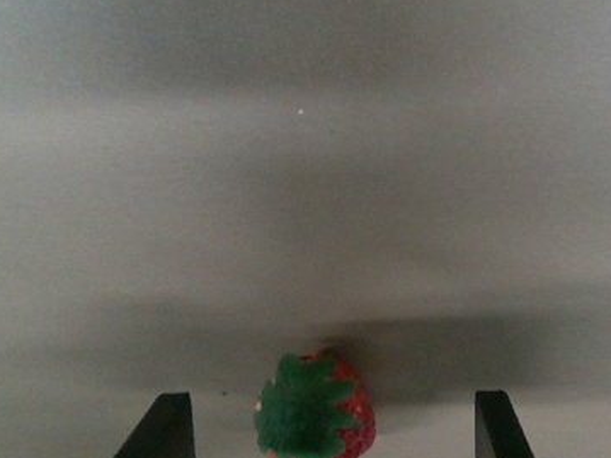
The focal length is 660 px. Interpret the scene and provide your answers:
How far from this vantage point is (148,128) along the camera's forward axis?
6.65 inches

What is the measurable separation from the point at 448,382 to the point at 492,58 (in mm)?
93

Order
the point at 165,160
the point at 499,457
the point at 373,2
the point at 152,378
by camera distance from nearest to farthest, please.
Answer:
the point at 499,457, the point at 373,2, the point at 165,160, the point at 152,378

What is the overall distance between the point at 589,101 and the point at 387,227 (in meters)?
0.059

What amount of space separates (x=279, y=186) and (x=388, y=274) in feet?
0.122

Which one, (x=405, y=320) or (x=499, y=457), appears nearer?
(x=499, y=457)

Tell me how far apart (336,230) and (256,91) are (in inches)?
1.63

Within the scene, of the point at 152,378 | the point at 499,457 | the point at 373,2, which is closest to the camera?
the point at 499,457

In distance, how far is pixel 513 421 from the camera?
0.446 feet

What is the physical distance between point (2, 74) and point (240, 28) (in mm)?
63

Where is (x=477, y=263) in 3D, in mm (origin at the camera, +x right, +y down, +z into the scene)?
(45, 9, 169)

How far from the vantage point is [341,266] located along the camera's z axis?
0.582 feet

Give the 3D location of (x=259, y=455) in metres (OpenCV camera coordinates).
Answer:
(-0.013, 0.069, 0.212)

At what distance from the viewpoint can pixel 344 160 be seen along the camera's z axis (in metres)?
0.163

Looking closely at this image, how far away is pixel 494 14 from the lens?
0.461 ft

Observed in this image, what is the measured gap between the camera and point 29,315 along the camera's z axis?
0.202 m

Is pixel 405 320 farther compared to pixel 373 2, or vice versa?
pixel 405 320

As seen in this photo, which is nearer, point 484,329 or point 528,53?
point 528,53

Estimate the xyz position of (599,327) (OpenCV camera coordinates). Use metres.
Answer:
(0.078, 0.026, 0.171)

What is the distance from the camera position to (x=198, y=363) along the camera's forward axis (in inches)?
7.85

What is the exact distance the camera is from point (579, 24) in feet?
0.453

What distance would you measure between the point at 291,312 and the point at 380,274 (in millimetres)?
28

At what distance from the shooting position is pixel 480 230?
0.165 m
